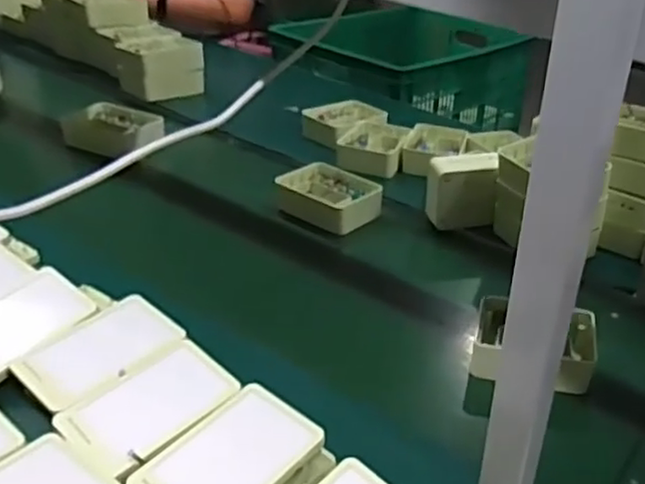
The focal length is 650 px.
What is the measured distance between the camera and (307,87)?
1.498m

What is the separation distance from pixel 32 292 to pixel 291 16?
54.86 inches

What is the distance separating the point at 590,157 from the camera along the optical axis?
1.226 ft

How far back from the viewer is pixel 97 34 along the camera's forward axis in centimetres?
152.5

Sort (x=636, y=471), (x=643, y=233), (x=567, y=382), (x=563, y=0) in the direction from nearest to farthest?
1. (x=563, y=0)
2. (x=636, y=471)
3. (x=567, y=382)
4. (x=643, y=233)

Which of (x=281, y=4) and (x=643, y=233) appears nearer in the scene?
(x=643, y=233)

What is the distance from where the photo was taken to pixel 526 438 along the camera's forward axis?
1.584 ft

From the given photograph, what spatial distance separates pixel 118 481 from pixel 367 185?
631 millimetres

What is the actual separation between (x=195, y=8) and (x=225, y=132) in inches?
26.06

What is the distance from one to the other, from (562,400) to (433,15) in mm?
1454

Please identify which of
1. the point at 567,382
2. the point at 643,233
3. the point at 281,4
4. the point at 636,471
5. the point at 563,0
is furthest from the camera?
the point at 281,4

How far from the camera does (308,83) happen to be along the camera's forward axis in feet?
4.987

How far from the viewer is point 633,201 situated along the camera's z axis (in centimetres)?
89.4

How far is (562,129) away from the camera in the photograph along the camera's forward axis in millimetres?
372

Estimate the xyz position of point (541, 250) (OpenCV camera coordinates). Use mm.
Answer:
(145, 5, 409)

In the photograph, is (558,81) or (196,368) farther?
(196,368)

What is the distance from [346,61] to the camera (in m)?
1.576

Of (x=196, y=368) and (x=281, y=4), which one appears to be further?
(x=281, y=4)

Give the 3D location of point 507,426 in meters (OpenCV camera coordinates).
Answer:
(0.147, 0.146, 0.489)

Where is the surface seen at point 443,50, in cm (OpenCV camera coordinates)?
(37.2, -56.7, 194.5)

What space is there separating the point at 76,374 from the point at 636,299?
2.216 ft

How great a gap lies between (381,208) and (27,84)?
114.9 centimetres

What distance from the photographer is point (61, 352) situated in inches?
27.82
